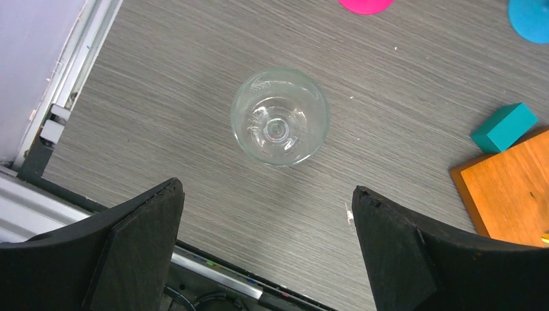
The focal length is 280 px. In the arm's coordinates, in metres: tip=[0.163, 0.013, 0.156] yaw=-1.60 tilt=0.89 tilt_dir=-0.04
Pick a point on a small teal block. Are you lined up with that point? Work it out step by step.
Small teal block: at (513, 119)
Going straight down, the gripper lands at: (269, 176)
Offset right in the image ≈ 0.246 m
Offset up in the image ≈ 0.057 m
Image right, in the arm's axes = (cos(yaw), sin(yaw)) = (cos(-1.60), sin(-1.60)) = (-0.029, -1.000)
Image up, in the arm's axes = (-sin(yaw), cos(yaw)) = (1.000, -0.029)
Move = offset right · image right + offset up · image up = 0.246 · (-0.029, -1.000) + 0.057 · (1.000, -0.029) = (0.050, -0.248) m
New position = tip + move = (0.163, 0.013) + (0.050, -0.248) = (0.213, -0.235) m
Length of the move = √(0.050² + (-0.248)²) = 0.253 m
Lined up (within 0.02 m)? 0.253 ≥ 0.02, so no
